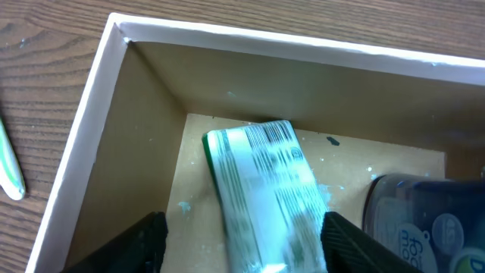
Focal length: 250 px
how do i move the hand so it points straight at the container at column 187, row 79, left/right and up/down
No need to be exact.
Left 26 mm and up 46 mm.
Please estimate how far the container at column 187, row 79 lies ahead of the gripper tips along its pointing axis. No need to be exact.
49 mm.
Looking down from my wrist, is the green toothbrush at column 12, row 184 off to my left? Write 1 for yes and 0 for no.
1
Suppose you drive the end effector forward by 30 mm. Would you still come up short of the green toothbrush at column 12, row 184? Write 1 for yes and 0 for no.
1
